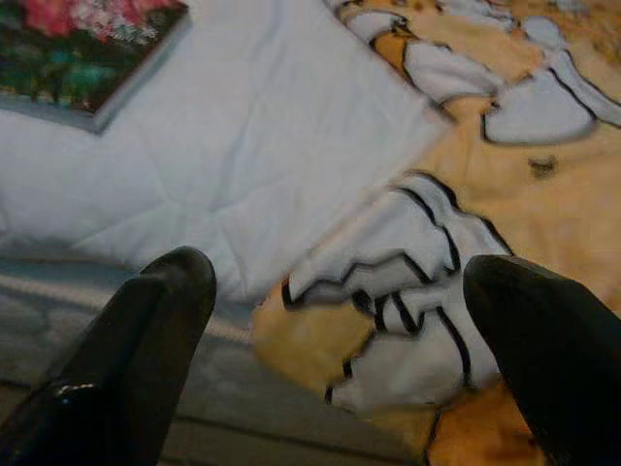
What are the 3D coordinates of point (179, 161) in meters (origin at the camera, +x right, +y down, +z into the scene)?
(-0.095, -0.049, 0.284)

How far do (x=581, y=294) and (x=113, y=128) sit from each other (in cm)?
30.1

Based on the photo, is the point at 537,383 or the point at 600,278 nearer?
the point at 537,383

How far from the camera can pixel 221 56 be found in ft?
1.223

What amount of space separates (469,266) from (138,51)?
13.41 inches

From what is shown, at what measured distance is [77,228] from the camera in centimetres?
25.6

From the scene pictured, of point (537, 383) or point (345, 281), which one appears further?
point (345, 281)

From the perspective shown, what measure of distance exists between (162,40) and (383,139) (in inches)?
8.57

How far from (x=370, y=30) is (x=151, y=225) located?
1.147ft

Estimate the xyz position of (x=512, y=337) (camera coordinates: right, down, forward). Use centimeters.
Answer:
(4.2, 2.2, 8.2)

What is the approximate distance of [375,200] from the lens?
289 mm

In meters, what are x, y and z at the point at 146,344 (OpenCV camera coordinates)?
(-0.026, 0.018, 0.063)

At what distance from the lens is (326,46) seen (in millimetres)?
433

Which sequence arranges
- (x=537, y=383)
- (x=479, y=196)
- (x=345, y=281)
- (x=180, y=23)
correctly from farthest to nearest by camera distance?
(x=180, y=23), (x=479, y=196), (x=345, y=281), (x=537, y=383)

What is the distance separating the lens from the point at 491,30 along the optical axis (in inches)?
19.47

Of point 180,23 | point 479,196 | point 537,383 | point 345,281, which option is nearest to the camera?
point 537,383

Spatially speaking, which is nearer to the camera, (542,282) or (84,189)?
(542,282)

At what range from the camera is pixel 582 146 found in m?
0.307

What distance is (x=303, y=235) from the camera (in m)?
0.274

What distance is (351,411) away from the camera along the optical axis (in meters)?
0.266

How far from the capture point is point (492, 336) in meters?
0.091

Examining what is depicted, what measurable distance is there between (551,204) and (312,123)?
0.193 metres

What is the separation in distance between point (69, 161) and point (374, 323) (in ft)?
0.759
